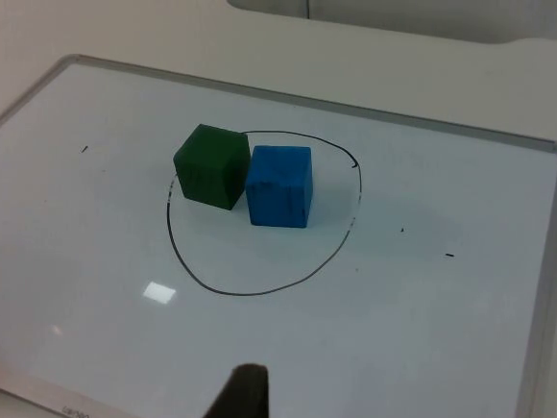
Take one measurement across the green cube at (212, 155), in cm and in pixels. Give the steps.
Physical size ≈ 6.6 cm
Opposite edges: (202, 202), (219, 128)
Apparent size = sqrt((219 - 202)^2 + (202 - 128)^2) = 76 px
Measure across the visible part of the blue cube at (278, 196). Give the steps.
Physical size ≈ 6.7 cm
Opposite edges: (277, 226), (280, 146)
Apparent size = sqrt((280 - 277)^2 + (226 - 146)^2) = 80 px
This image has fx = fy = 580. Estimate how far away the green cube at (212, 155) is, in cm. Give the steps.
Depth = focal length * physical size / apparent size = 580 * 6.6 / 76 = 50.4 cm
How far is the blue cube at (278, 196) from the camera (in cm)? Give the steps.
Depth = focal length * physical size / apparent size = 580 * 6.7 / 80 = 48.6 cm
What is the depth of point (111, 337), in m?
0.439
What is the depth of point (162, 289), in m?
0.464
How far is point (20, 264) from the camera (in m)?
0.493
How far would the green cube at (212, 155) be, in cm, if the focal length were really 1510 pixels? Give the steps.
Depth = focal length * physical size / apparent size = 1510 * 6.6 / 76 = 131.1 cm
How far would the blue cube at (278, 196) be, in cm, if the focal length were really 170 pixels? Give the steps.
Depth = focal length * physical size / apparent size = 170 * 6.7 / 80 = 14.2 cm
